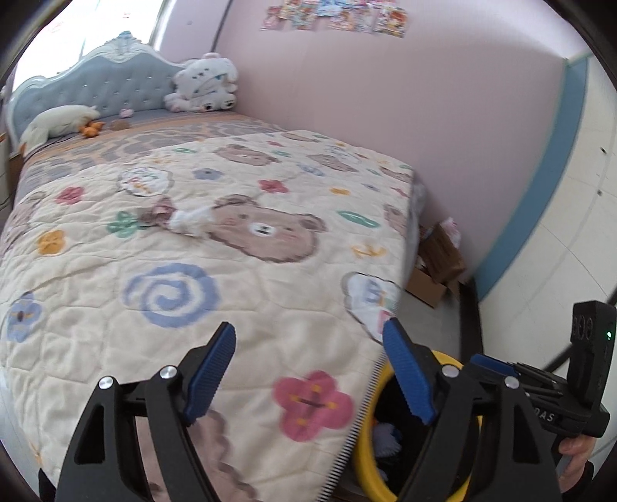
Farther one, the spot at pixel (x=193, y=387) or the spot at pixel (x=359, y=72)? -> spot at pixel (x=359, y=72)
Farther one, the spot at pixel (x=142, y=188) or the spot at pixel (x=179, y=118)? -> spot at pixel (x=179, y=118)
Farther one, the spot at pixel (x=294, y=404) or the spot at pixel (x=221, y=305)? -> spot at pixel (x=221, y=305)
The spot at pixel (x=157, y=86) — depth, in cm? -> 127.7
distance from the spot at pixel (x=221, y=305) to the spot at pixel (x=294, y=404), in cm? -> 13.7
